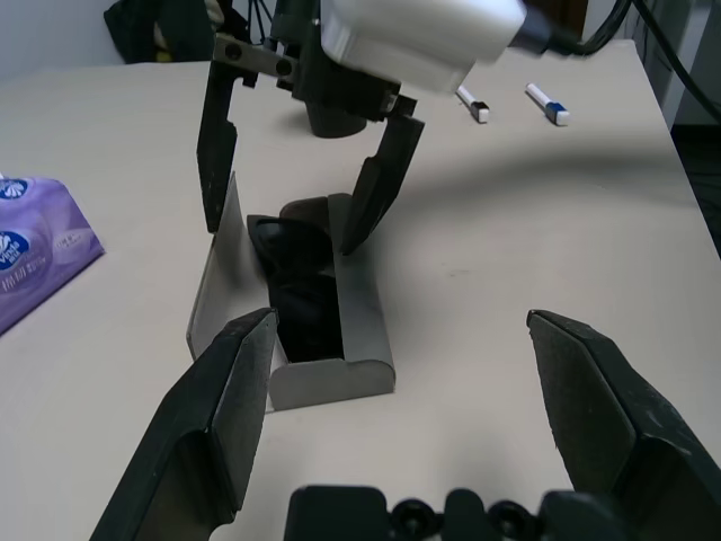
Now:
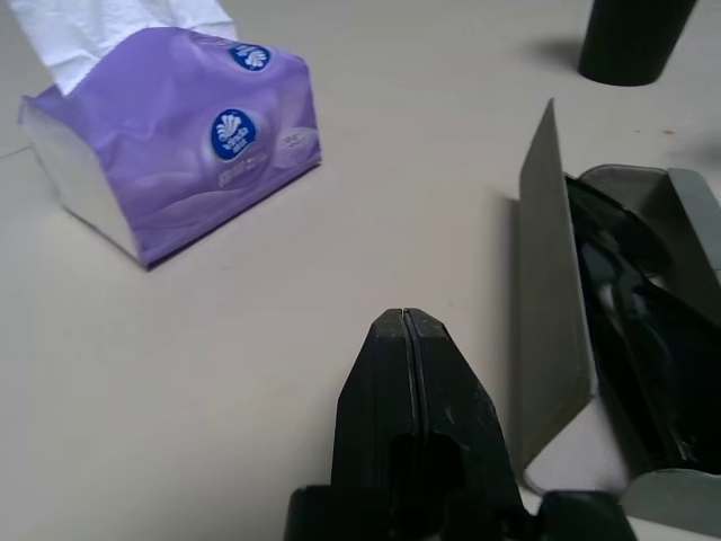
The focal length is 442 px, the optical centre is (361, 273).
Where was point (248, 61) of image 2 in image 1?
[7, 193]
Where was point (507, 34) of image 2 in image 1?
[264, 114]
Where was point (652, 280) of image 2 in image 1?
[322, 271]
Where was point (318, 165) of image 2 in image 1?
[102, 253]
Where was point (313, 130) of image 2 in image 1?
[87, 229]
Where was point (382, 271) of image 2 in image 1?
[148, 316]
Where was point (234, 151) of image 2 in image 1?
[11, 262]
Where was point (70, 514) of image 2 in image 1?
out of view
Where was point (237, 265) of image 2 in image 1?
[33, 346]
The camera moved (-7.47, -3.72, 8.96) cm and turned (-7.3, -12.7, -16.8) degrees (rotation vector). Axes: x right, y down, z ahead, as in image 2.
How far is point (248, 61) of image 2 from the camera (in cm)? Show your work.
Match in image 1: (7, 193)
Lens distortion: small
Corrected for the turn = (7, 193) rotated by (7.3, 12.7, 16.8) degrees = (174, 70)
Parallax in x = 174 − 248 = -74 px
Pixels from centre = 174 − 361 = -187 px
Depth = (focal length × move right − pixels from centre × move ahead) / parallax = (442 × (-7.47) − (-187) × 8.96) / (-74) = (-3301.74 − (-1675.52)) / (-74) = -1626.22 / (-74) = 22.0 cm
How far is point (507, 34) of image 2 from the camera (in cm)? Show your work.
Match in image 1: (264, 114)
Lens distortion: small
Corrected for the turn = (264, 114) rotated by (7.3, 12.7, 16.8) degrees = (420, 42)
Parallax in x = 420 − 507 = -87 px
Pixels from centre = 420 − 361 = 59 px
Depth = (focal length × move right − pixels from centre × move ahead) / parallax = (442 × (-7.47) − 59 × 8.96) / (-87) = (-3301.74 − 528.64) / (-87) = -3830.38 / (-87) = 44.0 cm
